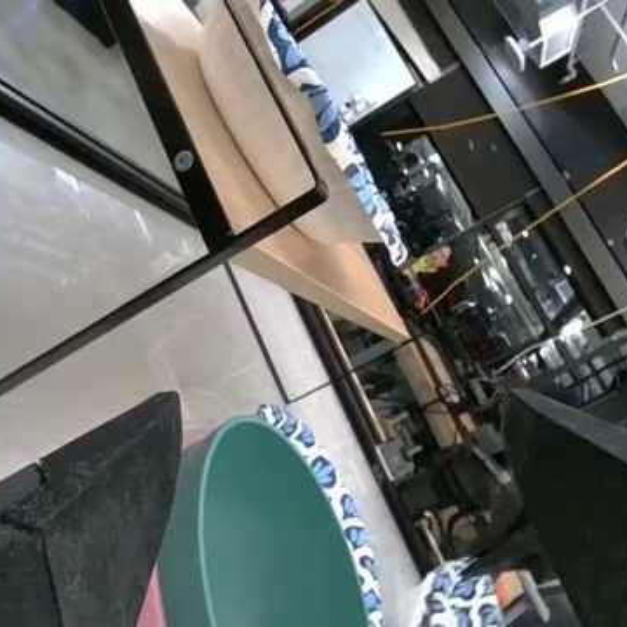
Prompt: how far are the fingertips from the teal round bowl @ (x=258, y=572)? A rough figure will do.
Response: About 207 millimeters.

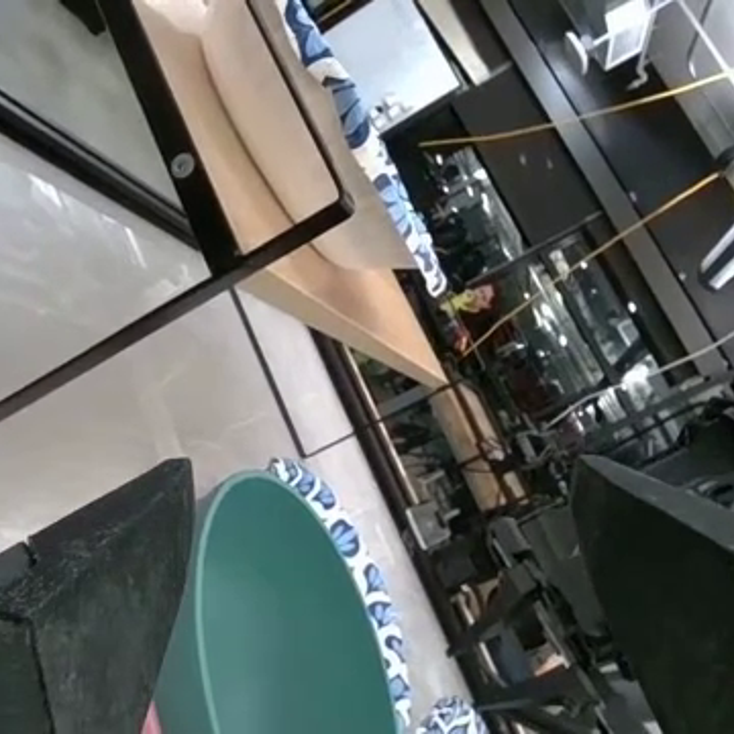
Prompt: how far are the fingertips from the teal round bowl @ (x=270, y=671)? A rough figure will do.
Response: About 208 millimeters.

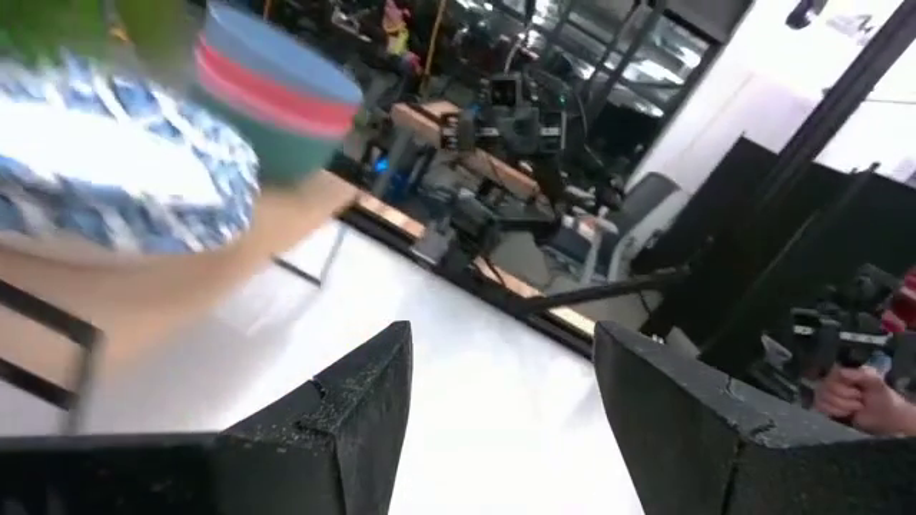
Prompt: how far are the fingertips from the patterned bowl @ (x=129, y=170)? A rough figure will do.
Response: About 239 millimeters.

